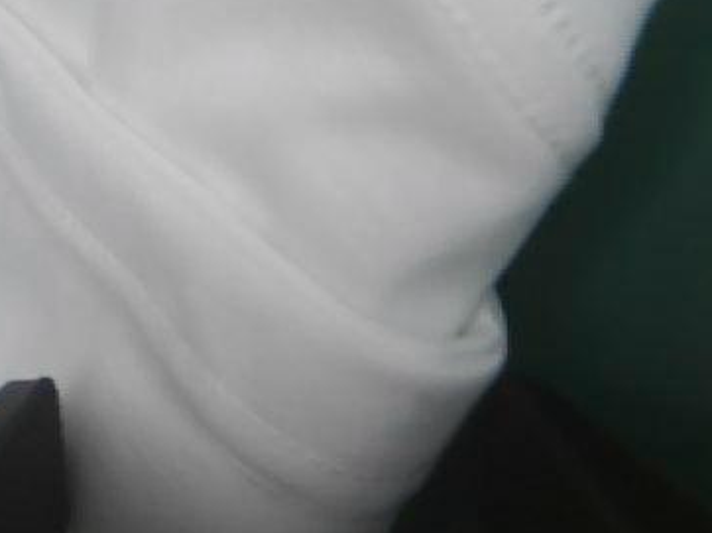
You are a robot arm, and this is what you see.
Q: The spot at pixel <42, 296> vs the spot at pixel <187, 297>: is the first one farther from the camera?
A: Yep.
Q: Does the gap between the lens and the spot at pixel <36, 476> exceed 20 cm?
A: Nope.
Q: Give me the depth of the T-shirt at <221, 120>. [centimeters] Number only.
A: 11.1
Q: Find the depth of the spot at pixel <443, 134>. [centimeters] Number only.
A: 9.9
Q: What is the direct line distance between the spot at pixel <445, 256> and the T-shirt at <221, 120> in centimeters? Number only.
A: 3.1
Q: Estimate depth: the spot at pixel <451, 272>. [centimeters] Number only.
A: 10.3
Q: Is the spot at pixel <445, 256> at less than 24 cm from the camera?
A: Yep.
